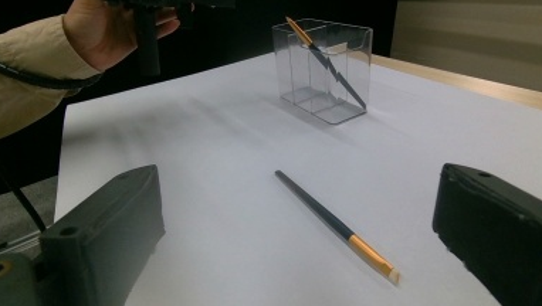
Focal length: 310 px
Distance of the loose pencil from camera < 40 centimetres? (yes/no) Answer: yes
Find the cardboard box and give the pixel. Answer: not found
How distant is the spot at pixel column 179, row 7 from the spot at pixel column 366, row 153? Give it in centimeters. A rough figure will do. Leave out the unit. Answer: 27
